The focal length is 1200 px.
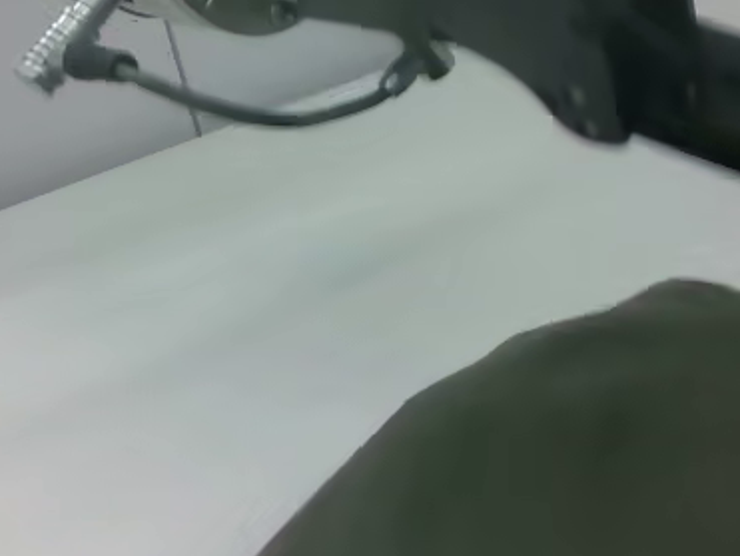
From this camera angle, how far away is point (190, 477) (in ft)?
1.465

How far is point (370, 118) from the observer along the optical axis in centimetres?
83.5

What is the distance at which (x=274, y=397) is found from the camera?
0.487 metres

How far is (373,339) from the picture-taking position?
51.5 centimetres

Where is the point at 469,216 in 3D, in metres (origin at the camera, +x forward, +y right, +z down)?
(0.622, 0.051, -0.032)

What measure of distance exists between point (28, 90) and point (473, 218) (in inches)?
15.48

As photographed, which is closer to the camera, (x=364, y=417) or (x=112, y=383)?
(x=364, y=417)

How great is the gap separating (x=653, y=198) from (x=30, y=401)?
1.000 ft

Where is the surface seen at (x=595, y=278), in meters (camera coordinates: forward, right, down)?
(0.518, 0.095, 0.000)

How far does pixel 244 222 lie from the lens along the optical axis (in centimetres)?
69.7

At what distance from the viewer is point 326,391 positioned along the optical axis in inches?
18.97

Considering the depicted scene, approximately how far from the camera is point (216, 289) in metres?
0.609

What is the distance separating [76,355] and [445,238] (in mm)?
189

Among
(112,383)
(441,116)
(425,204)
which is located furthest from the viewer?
(441,116)

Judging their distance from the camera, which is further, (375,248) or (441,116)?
(441,116)

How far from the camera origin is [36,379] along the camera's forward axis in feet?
1.838

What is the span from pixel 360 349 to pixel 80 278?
0.232m

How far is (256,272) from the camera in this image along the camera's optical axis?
619 mm

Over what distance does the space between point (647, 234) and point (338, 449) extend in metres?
0.193

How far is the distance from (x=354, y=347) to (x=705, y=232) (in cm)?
16.3

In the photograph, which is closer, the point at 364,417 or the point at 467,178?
the point at 364,417

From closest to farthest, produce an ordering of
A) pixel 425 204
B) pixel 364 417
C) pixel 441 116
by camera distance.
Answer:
pixel 364 417
pixel 425 204
pixel 441 116

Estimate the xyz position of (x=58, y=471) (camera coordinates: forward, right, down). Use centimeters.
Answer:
(47.5, -12.2, 7.6)
